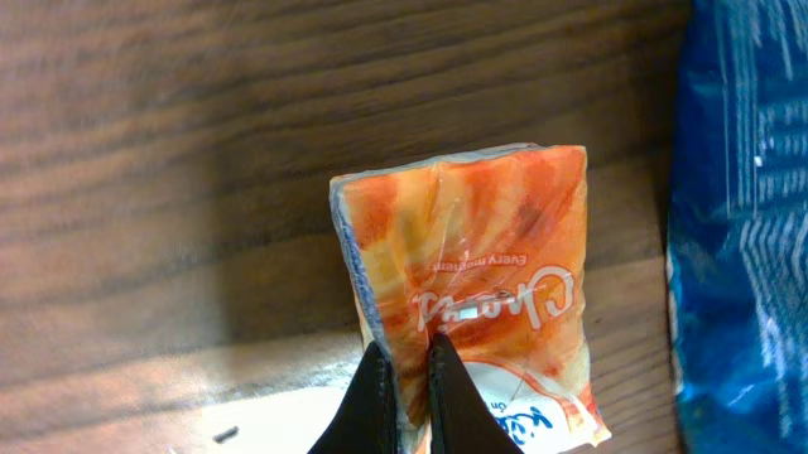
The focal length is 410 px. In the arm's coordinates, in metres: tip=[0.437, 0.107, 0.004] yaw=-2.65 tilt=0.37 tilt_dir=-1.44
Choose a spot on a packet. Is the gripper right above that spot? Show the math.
Packet: at (461, 225)
Going straight down, the gripper lands at: (399, 375)
Offset right in the picture ≈ 0.013 m
Offset up in the picture ≈ 0.035 m
Picture right, in the arm's axes = (cos(yaw), sin(yaw)) = (cos(-2.65), sin(-2.65)) = (-0.882, -0.472)
Picture up, in the arm's axes = (-sin(yaw), cos(yaw)) = (0.472, -0.882)
Move = offset right · picture right + offset up · picture up = 0.013 · (-0.882, -0.472) + 0.035 · (0.472, -0.882) = (0.005, -0.037) m
New position = tip + move = (0.437, 0.107) + (0.005, -0.037) = (0.442, 0.070) m
Length of the move = √(0.005² + (-0.037)²) = 0.037 m
Lined up (within 0.02 m)? 0.037 ≥ 0.02, so no
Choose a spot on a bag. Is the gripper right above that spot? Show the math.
Bag: at (739, 178)
Going straight down, the gripper lands at: (399, 375)
Offset right in the picture ≈ 0.074 m
Offset up in the picture ≈ 0.045 m
Picture right, in the arm's axes = (cos(yaw), sin(yaw)) = (cos(-2.65), sin(-2.65)) = (-0.882, -0.472)
Picture up, in the arm's axes = (-sin(yaw), cos(yaw)) = (0.472, -0.882)
Move = offset right · picture right + offset up · picture up = 0.074 · (-0.882, -0.472) + 0.045 · (0.472, -0.882) = (-0.044, -0.075) m
New position = tip + move = (0.437, 0.107) + (-0.044, -0.075) = (0.393, 0.032) m
Length of the move = √((-0.044)² + (-0.075)²) = 0.087 m
Lined up (within 0.02 m)? 0.087 ≥ 0.02, so no
